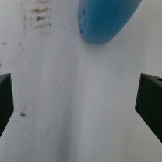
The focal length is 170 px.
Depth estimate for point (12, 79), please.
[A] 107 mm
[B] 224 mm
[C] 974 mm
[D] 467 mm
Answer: [B] 224 mm
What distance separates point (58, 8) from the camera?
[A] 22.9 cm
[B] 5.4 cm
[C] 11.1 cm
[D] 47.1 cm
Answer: [A] 22.9 cm
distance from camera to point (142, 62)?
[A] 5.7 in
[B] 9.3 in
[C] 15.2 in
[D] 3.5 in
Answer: [B] 9.3 in
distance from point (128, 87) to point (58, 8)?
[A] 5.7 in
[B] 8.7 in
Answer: [A] 5.7 in
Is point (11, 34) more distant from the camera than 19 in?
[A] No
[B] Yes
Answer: [A] No
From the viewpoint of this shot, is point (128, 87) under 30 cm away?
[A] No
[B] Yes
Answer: [B] Yes
